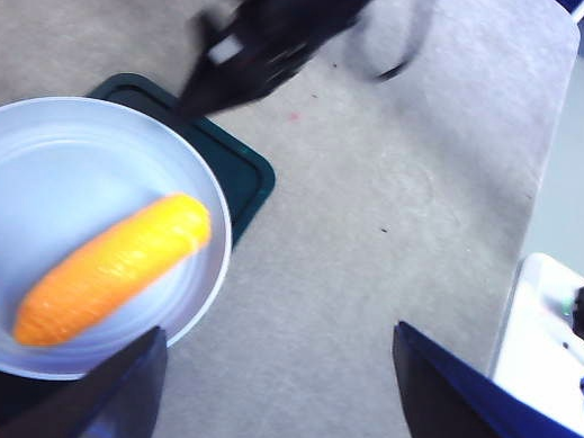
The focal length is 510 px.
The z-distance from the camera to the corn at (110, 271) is 0.322m.
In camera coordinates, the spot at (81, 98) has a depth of 0.377m.
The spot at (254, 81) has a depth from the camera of 0.340m.
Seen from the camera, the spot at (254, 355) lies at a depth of 0.367m.
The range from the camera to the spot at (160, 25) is 0.479m.
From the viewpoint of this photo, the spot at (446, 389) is 0.090m away.
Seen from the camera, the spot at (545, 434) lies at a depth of 0.076m.
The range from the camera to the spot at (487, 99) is 0.593m.
